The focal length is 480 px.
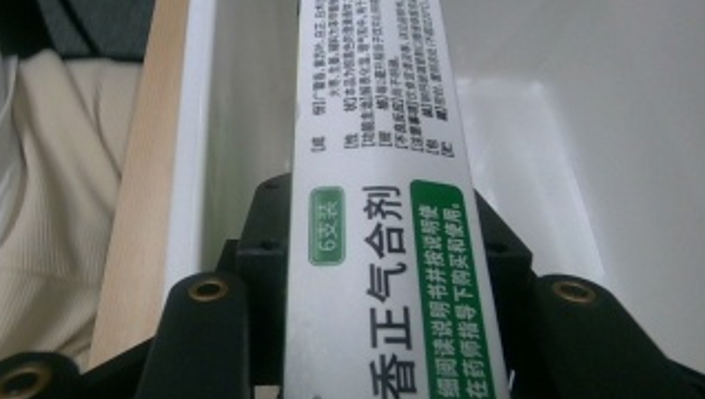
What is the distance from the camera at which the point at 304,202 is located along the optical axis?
0.076 metres

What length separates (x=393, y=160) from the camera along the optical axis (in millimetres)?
78

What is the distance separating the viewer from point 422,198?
76 millimetres

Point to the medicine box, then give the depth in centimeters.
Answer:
(382, 202), 7.5 centimeters

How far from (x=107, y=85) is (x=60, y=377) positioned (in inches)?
11.03

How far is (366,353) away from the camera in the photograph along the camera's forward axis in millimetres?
65

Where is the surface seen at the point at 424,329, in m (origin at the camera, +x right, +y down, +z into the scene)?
(0.010, 0.018, 0.067)

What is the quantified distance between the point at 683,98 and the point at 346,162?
17.5 cm

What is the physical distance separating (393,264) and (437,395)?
18 millimetres

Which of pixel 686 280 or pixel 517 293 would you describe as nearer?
pixel 517 293

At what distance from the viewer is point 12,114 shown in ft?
0.868

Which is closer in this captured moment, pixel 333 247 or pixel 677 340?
pixel 333 247

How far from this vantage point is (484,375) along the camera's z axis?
0.214 feet

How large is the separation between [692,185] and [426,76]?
0.158 meters

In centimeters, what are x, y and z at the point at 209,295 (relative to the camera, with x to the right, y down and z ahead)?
(-2.2, 1.5, 7.4)

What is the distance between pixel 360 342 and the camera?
0.215 ft

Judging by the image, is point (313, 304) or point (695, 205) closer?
point (313, 304)

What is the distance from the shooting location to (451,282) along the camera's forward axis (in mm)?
71
